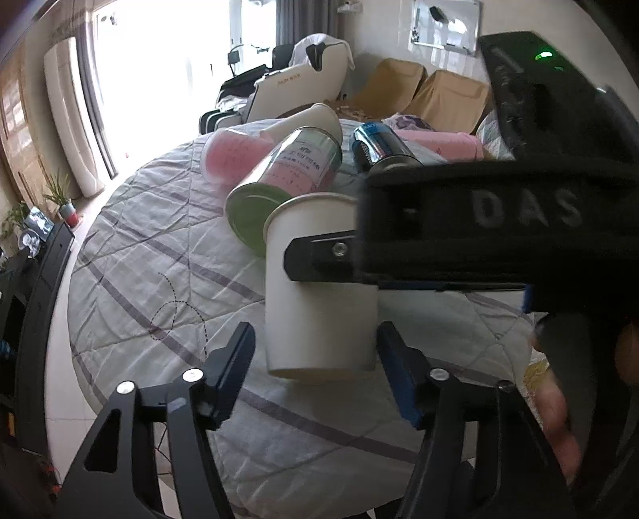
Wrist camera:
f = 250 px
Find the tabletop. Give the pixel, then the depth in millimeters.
(160,280), 170 mm
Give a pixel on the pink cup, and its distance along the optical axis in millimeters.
(228,156), 221 mm
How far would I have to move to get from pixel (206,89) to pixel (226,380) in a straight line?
About 2903 mm.
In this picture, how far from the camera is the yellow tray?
I can't answer that: there isn't a yellow tray in the photo.
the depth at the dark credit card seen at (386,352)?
No dark credit card in view, so I can't say.
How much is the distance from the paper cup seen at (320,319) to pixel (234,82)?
Around 2208 mm.
